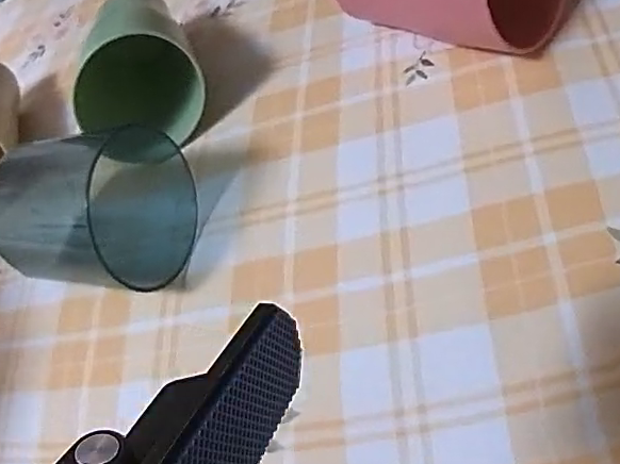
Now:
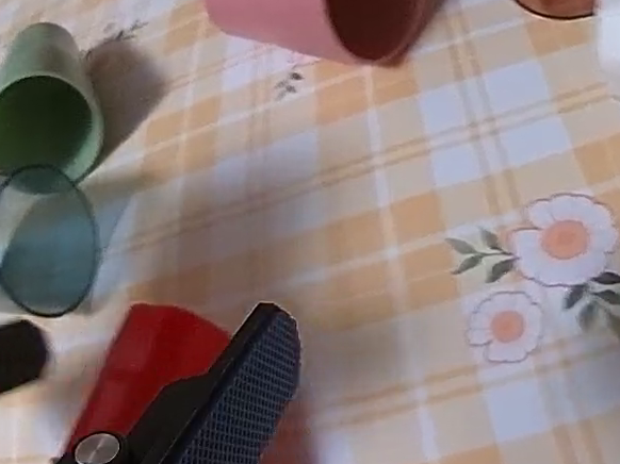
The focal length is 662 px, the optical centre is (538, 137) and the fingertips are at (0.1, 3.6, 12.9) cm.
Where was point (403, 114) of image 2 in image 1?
[550, 104]
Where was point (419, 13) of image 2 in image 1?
[560, 9]
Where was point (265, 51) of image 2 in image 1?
[388, 36]
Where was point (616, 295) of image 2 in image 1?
out of view
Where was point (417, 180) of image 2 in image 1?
[571, 169]
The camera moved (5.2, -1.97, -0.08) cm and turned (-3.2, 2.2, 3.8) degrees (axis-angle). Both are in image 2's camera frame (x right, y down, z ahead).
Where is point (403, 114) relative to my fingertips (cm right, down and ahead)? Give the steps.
Same point in image 1: (550, 104)
Lens distortion: small
With the camera's turn undone = (550, 104) rotated by (3.2, -2.2, -3.8) degrees = (521, 67)
Parallax in x = 521 - 403 = 118 px
Pixels from centre = 521 - 538 = -17 px
Depth = (focal length * move right - pixels from centre * move ahead) / parallax = (662 * 5.2 - (-17) * (-0.08)) / 118 = (3442.4 - 1.36) / 118 = 3441.04 / 118 = 29.2 cm
Right of the camera = (x - centre x) * depth / focal length = (403 - 538) * 29.2 / 662 = -6.0 cm
Down from the camera = (y - centre y) * depth / focal length = (114 - 137) * 29.2 / 662 = -1.0 cm
From the fingertips = (right, down, depth) - fingertips = (-6.0, -1.0, 29.2) - (0.1, 3.6, 12.9) = (-6.1, -4.6, 16.3) cm
Is that point where the fingertips would close? no
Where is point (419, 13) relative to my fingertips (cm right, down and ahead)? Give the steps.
Same point in image 1: (560, 9)
Lens distortion: small
With the camera's turn undone = (560, 9) rotated by (3.2, -2.2, -3.8) degrees = (525, -30)
Parallax in x = 525 - 419 = 106 px
Pixels from centre = 525 - 538 = -13 px
Depth = (focal length * move right - pixels from centre * move ahead) / parallax = (662 * 5.2 - (-13) * (-0.08)) / 106 = (3442.4 - 1.04) / 106 = 3441.36 / 106 = 32.5 cm
Right of the camera ~ -6.0 cm
Down from the camera ~ -6.3 cm
From the fingertips = (right, down, depth) - fingertips = (-6.0, -6.3, 32.5) - (0.1, 3.6, 12.9) = (-6.1, -9.9, 19.6) cm
Is that point where the fingertips would close? no
